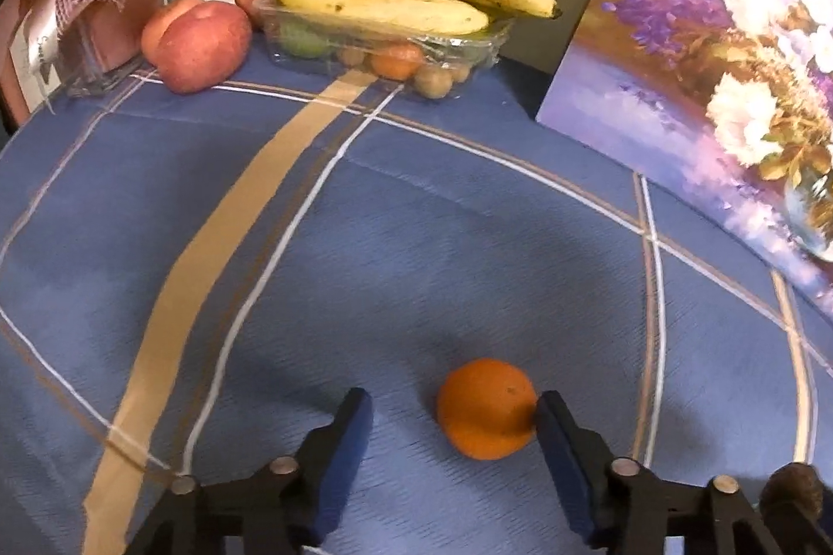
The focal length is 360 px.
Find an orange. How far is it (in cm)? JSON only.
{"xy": [486, 409], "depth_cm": 11.7}
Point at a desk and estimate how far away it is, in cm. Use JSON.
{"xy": [503, 251], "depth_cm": 17.8}
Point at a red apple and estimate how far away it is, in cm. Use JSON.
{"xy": [195, 45], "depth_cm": 15.0}
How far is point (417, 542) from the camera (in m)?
0.115
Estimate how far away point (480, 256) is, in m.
0.173
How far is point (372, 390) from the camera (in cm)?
13.6
